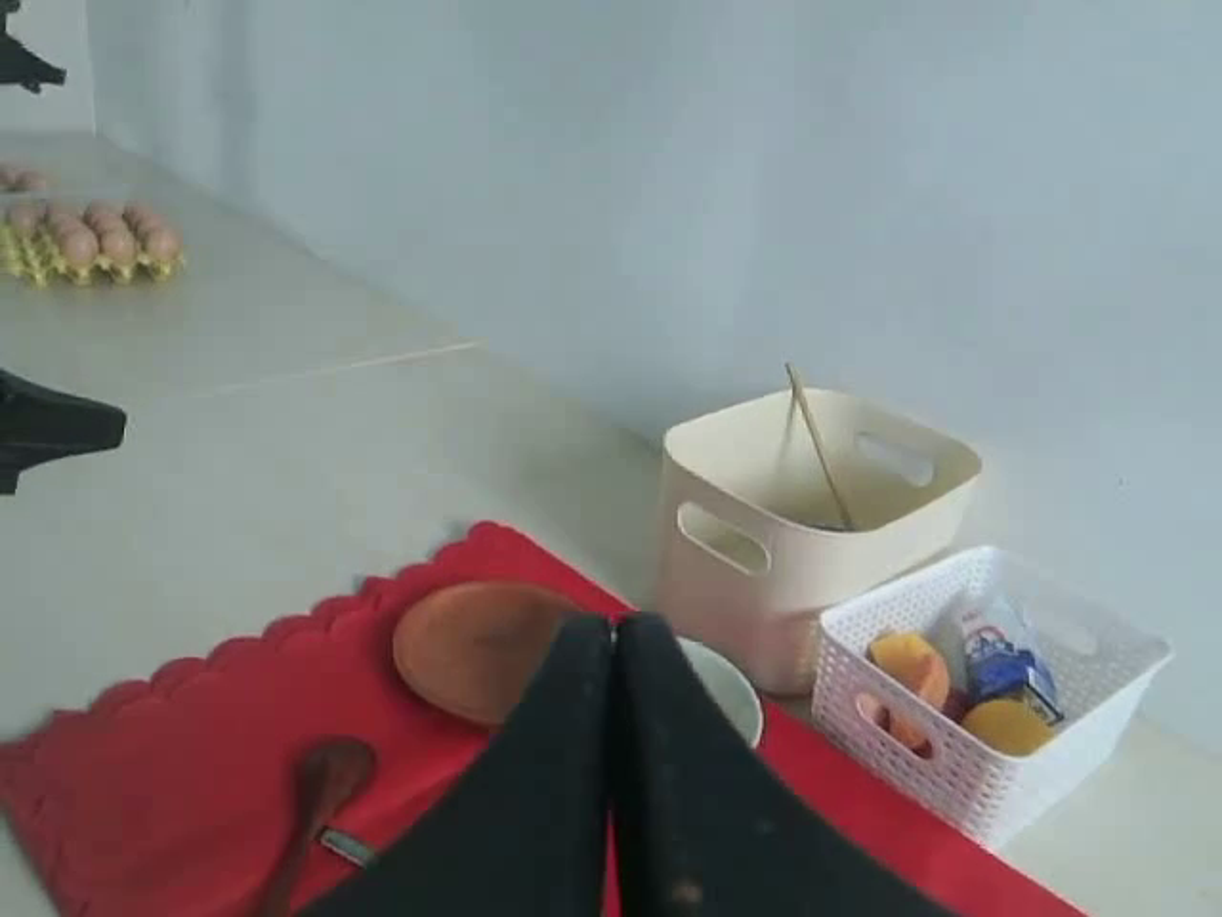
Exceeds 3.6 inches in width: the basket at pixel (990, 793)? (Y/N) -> Y
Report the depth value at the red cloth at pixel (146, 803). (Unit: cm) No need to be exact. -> ~52 centimeters
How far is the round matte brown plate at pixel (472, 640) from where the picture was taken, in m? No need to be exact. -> ~0.67 meters
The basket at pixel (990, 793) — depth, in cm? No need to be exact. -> ~54 centimeters
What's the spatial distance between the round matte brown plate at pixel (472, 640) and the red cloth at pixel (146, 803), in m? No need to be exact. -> ~0.22 meters
